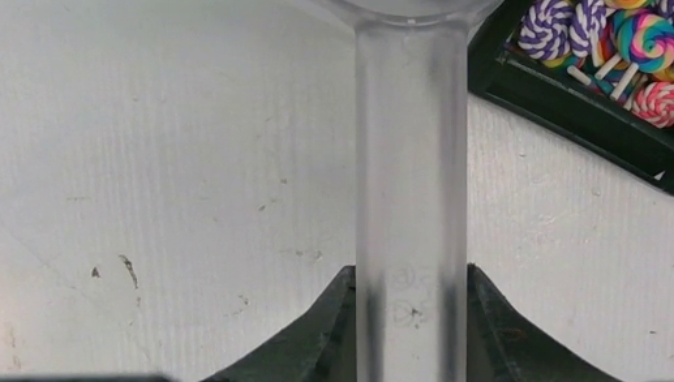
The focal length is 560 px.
Estimate how far from the lens pixel column 559, row 323 is. Answer in inches.
11.1
Estimate how far from the lens pixel column 11, row 90 is. Answer in inches.
11.0
Estimate how far from the lens pixel column 333, row 364 is. Answer in inches.
3.3
Estimate how far from the lens pixel column 425, row 138 is. Answer in inches.
4.8
Estimate how far from the lens pixel column 166, row 325 is. Answer in inches.
11.5
Estimate how far from the lens pixel column 258, row 95 is. Answer in inches.
10.8
